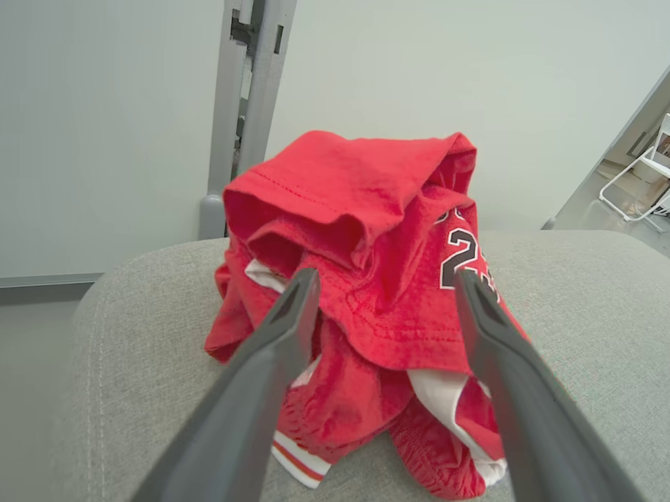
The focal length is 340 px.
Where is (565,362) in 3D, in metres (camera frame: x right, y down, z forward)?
(0.217, 0.105, 0.298)

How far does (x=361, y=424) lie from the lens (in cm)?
14.4

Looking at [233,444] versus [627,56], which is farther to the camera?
[627,56]

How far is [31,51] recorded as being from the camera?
387 mm

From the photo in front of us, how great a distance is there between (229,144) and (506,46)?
50.7cm

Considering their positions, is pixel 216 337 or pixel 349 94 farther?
pixel 349 94

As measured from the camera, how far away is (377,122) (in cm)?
58.8

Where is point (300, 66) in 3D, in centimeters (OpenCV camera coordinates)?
(-4.9, -26.2, 49.1)

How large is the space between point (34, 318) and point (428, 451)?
667 millimetres

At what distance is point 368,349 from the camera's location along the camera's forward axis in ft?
0.46

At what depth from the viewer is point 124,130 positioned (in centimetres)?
47.1

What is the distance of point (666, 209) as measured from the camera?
2.76m

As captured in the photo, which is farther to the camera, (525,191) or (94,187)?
(525,191)

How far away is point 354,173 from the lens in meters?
0.16

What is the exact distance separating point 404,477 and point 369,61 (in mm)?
531

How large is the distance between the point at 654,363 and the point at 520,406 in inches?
17.17

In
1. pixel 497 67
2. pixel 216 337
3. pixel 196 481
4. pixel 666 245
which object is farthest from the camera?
pixel 666 245

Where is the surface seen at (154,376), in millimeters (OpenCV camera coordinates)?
(-110, 77, 220)

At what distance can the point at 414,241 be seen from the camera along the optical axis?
14.7 cm

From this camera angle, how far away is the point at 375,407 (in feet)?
0.48

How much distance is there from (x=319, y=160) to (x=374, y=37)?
1.417ft

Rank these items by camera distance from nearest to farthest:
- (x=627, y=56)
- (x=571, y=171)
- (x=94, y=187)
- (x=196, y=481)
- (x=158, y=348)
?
(x=196, y=481) → (x=158, y=348) → (x=94, y=187) → (x=627, y=56) → (x=571, y=171)

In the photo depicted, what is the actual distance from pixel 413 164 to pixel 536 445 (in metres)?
0.13
